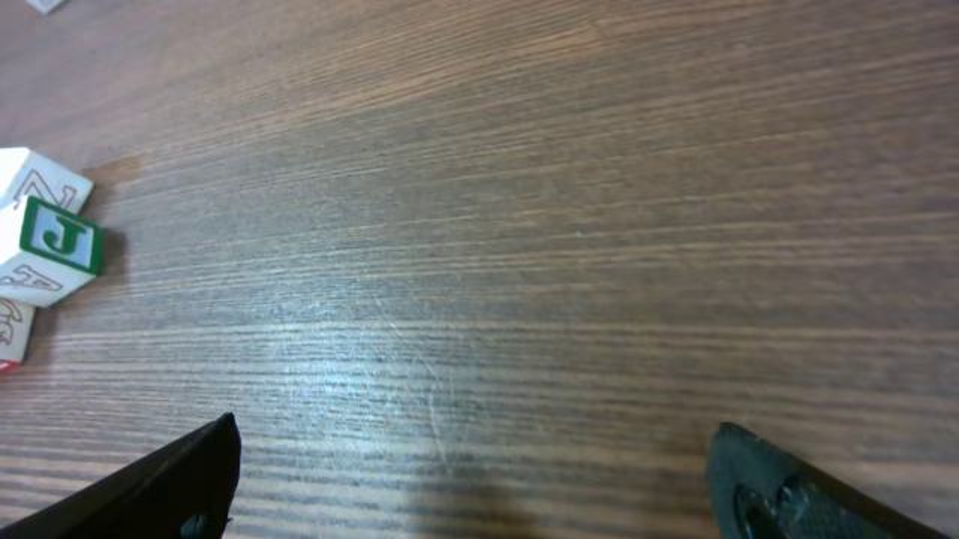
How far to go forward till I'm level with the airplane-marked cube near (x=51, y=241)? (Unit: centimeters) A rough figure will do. Close to 11 cm.
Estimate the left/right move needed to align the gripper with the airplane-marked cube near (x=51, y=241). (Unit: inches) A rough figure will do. For the airplane-marked cube near (x=51, y=241): 7 in to the left.
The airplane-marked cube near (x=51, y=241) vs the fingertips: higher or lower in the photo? In the photo, the airplane-marked cube near (x=51, y=241) appears higher than the fingertips.
